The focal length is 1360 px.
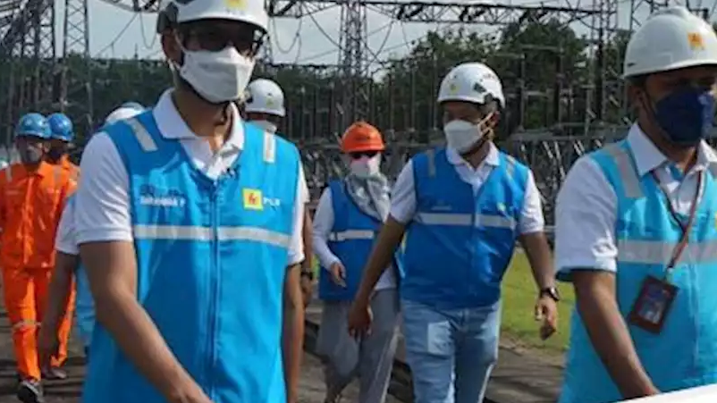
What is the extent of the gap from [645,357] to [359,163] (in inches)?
174

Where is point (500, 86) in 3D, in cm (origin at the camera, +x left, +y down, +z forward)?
(-64, -52, 620)

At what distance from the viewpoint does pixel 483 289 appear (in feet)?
19.3

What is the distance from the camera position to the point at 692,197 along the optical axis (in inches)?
140

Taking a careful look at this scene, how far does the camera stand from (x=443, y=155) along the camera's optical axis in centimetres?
603

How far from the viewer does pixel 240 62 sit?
291 centimetres

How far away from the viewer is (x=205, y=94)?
115 inches

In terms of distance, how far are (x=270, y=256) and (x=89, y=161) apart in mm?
453

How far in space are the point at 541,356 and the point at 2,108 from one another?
31.8m

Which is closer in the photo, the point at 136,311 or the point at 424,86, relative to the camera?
the point at 136,311

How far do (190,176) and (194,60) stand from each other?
25 cm

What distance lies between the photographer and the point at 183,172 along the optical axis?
288cm

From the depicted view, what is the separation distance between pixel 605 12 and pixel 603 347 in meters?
29.9

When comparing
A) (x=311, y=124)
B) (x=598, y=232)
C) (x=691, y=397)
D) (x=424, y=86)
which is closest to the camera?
(x=691, y=397)

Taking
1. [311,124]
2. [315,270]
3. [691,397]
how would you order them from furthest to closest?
[311,124] > [315,270] > [691,397]

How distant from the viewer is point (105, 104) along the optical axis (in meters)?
24.4

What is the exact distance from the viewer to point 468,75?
20.0 ft

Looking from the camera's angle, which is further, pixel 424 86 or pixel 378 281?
pixel 424 86

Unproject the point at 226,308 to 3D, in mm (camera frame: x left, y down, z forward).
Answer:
(283, 230, 2915)

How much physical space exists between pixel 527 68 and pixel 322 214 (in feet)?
72.7

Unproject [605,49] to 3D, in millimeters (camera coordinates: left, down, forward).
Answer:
(-5619, -3464, 31412)

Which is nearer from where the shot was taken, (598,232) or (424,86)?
(598,232)

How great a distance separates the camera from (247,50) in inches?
116
